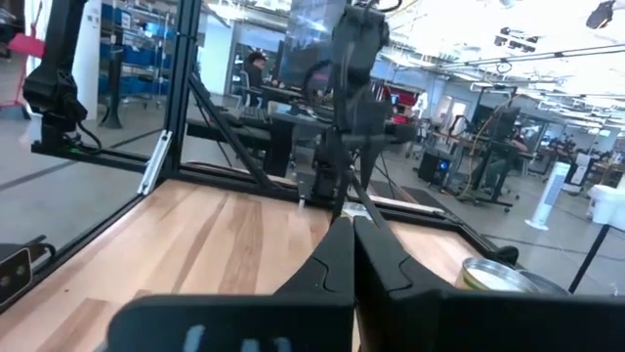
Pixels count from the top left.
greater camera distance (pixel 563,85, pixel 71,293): pixel 563,85
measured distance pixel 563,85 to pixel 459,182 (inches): 79.0
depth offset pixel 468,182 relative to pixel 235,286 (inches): 181.9
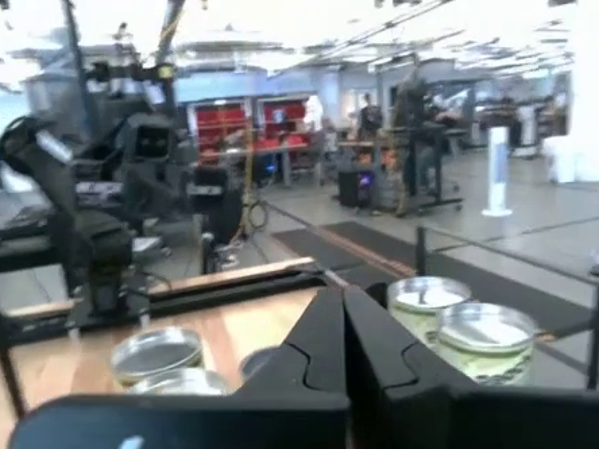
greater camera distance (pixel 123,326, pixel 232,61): pixel 232,61
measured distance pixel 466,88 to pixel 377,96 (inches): 40.7
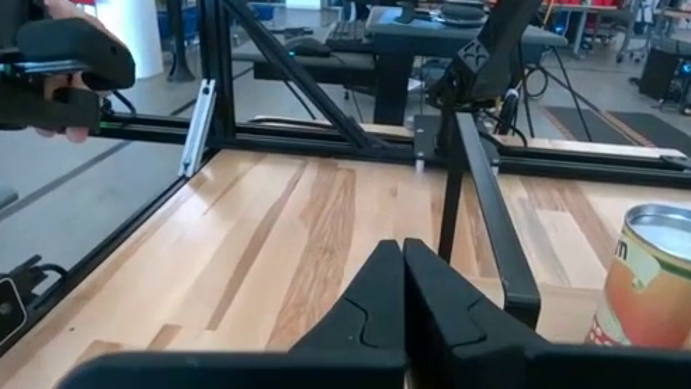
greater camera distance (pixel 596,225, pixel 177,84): pixel 177,84
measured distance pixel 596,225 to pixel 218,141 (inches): 21.7
